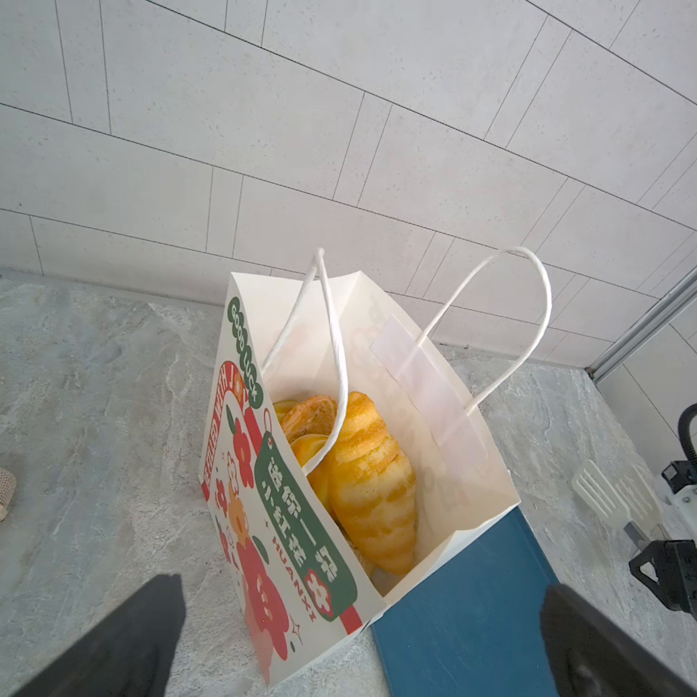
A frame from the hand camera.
[request] The croissant at (373, 480): how wide? Use inches. Return JSON.
[reply] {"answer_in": 2.6}
[request] Please identify which of the paper bag at (311, 601) and the croissant at (373, 480) is nearest the camera. Return JSON.
[reply] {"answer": "paper bag"}
